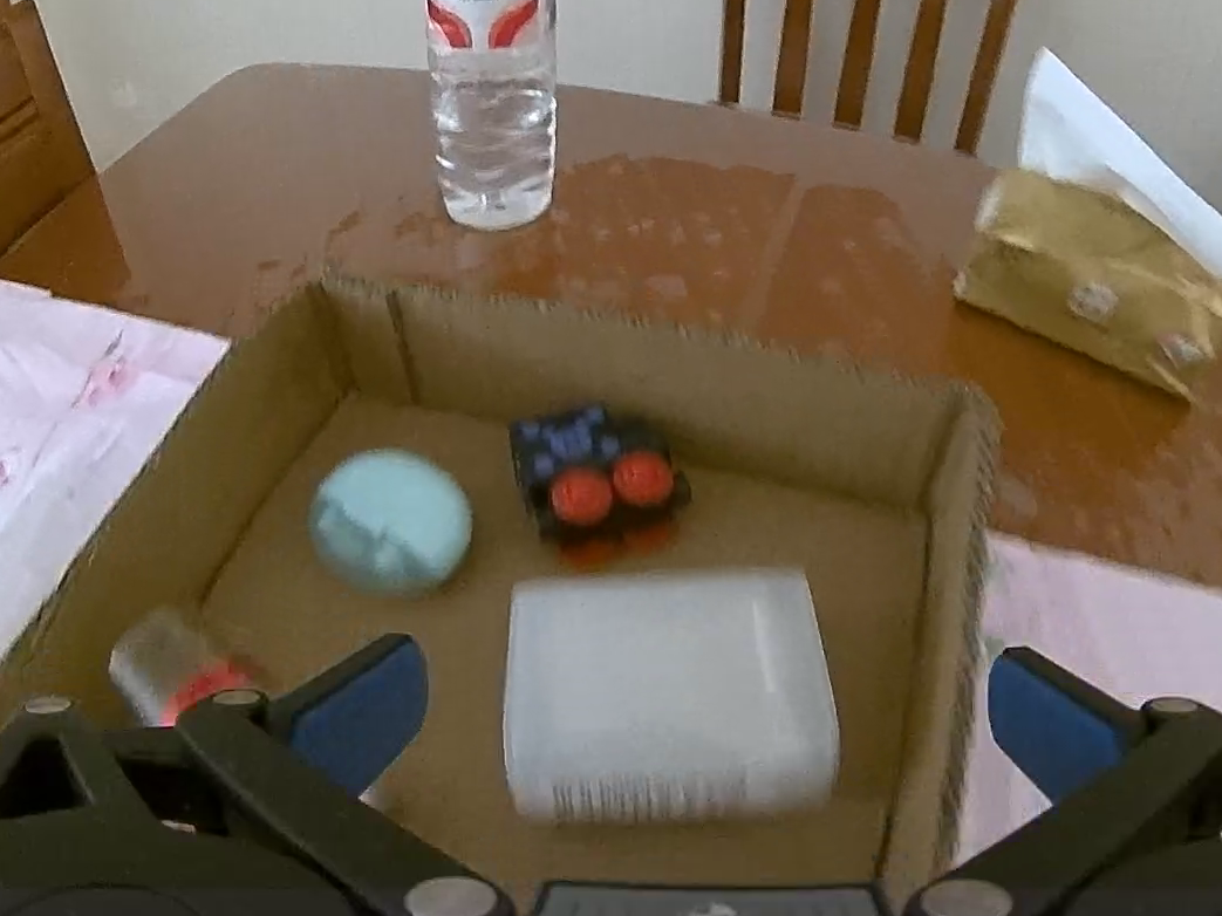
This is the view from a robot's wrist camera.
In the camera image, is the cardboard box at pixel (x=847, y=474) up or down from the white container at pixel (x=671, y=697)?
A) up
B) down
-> A
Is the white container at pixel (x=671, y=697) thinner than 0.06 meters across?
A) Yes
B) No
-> B
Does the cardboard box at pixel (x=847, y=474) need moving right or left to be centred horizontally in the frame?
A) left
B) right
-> A
